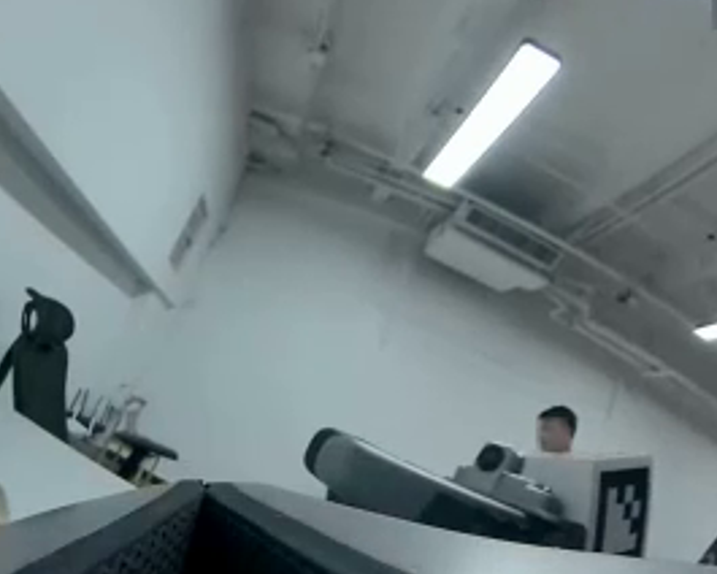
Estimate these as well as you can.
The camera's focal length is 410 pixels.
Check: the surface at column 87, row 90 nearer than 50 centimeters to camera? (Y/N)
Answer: N
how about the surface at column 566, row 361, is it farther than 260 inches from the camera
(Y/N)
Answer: N
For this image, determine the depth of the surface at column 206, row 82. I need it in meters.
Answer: 1.986
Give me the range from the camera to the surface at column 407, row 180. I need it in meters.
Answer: 3.498
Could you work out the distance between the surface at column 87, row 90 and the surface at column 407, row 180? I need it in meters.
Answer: 2.759
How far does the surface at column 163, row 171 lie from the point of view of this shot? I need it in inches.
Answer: 75.0
